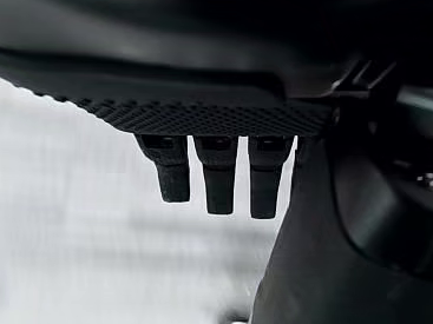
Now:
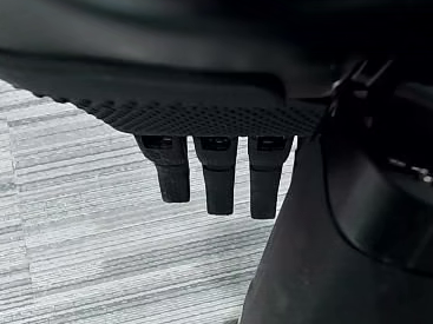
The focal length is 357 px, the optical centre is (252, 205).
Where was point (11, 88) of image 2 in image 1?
hidden
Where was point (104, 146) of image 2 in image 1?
hidden
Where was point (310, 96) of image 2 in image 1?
on the gripper
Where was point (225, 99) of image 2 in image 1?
on the gripper
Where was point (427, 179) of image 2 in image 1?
on the gripper
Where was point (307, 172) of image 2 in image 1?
on the gripper
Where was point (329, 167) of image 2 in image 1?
on the gripper
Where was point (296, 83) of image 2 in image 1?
on the gripper
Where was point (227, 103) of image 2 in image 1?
on the gripper
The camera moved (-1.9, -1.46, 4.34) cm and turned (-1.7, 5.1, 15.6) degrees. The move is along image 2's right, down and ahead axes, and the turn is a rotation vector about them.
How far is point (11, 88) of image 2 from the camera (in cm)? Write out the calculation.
In image 1: hidden, so can't triangulate
Estimated depth: about 55.4 cm
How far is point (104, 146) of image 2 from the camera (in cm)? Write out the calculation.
In image 1: hidden, so can't triangulate
Estimated depth: about 54.6 cm
